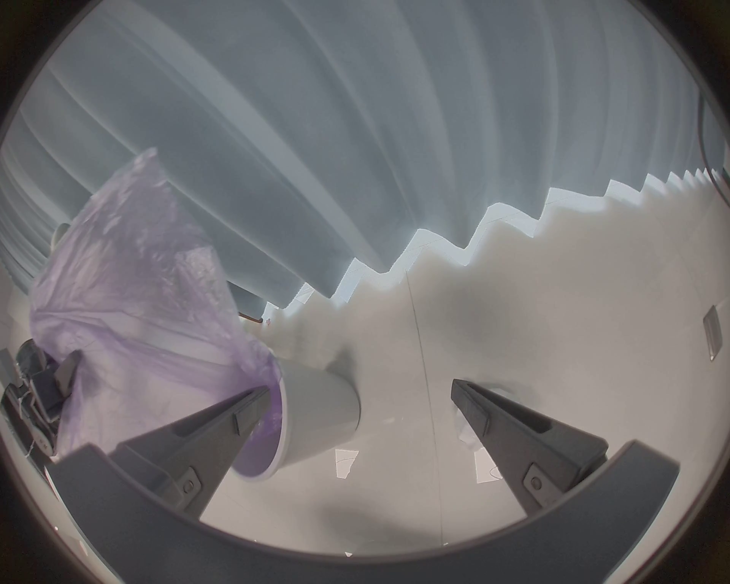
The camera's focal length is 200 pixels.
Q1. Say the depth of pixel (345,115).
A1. 0.226 m

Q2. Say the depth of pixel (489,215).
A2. 0.446 m

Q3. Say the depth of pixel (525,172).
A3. 0.281 m

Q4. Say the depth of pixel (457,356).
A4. 0.366 m

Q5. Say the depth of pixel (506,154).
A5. 0.276 m

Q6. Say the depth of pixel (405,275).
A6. 0.506 m

